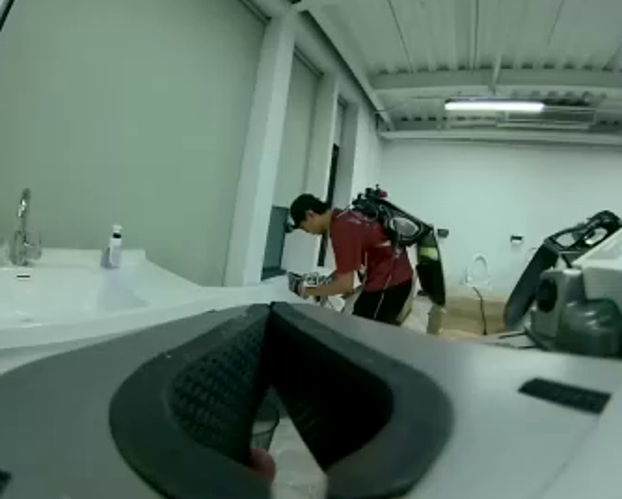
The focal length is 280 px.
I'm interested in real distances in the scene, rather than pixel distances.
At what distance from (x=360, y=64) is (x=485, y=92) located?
1702 mm

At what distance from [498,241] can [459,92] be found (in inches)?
100.62

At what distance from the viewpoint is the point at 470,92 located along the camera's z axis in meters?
3.123

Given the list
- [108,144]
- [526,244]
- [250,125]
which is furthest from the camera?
[526,244]

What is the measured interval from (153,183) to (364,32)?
2.620 m

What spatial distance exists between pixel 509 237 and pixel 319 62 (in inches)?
162.18

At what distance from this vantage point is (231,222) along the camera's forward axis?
1.944 m

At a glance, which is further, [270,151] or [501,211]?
[501,211]

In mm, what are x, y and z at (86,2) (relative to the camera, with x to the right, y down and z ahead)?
(-934, -982, 643)

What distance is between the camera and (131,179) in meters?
1.143

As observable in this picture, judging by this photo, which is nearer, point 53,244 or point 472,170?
point 53,244

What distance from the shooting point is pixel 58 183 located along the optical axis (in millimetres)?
832

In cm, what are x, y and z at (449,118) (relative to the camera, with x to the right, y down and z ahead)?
(242.4, -209.1, 422.6)

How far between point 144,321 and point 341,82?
325.7 cm

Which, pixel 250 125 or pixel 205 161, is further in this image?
pixel 250 125

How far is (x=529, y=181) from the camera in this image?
4.143 m

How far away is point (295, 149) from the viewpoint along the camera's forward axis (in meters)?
2.685

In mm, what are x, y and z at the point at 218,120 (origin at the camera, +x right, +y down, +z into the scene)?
(-587, -816, 1593)

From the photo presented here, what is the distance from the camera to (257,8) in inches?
63.38

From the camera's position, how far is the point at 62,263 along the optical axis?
2.561 ft

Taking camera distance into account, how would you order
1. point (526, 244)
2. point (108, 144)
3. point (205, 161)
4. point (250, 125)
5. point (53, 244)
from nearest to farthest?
point (53, 244) → point (108, 144) → point (205, 161) → point (250, 125) → point (526, 244)

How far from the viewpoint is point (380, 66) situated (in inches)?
121.14

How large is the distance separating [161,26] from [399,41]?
2567mm
